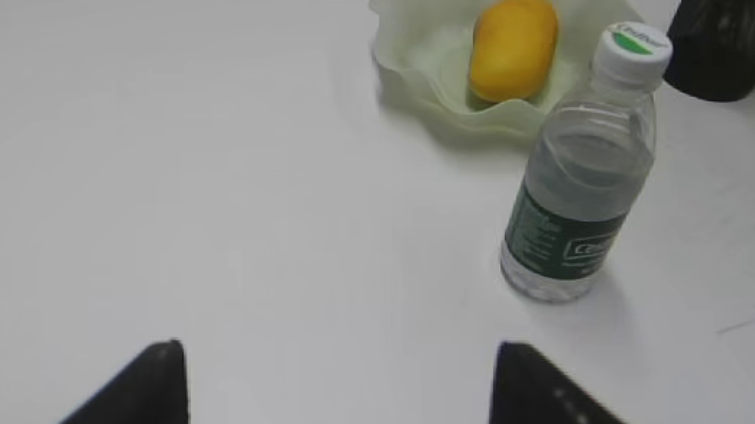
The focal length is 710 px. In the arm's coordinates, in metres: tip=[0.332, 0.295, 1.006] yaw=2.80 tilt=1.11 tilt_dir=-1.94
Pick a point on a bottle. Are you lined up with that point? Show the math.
Bottle: at (582, 185)
Spot straight below the gripper: below the picture
Offset right in the picture ≈ 0.137 m
Offset up in the picture ≈ 0.192 m
Picture right, in the arm's axes = (cos(yaw), sin(yaw)) = (cos(2.80), sin(2.80)) = (-0.942, 0.335)
Picture up, in the arm's axes = (-sin(yaw), cos(yaw)) = (-0.335, -0.942)
Move = offset right * picture right + offset up * picture up = 0.137 * (-0.942, 0.335) + 0.192 * (-0.335, -0.942) = (-0.193, -0.135) m
Target = tip + move = (0.332, 0.295) + (-0.193, -0.135) = (0.139, 0.160) m
Distance to move = sqrt((-0.193)^2 + (-0.135)^2) = 0.236 m
Lined up (within 0.02 m)? 0.236 >= 0.02, so no
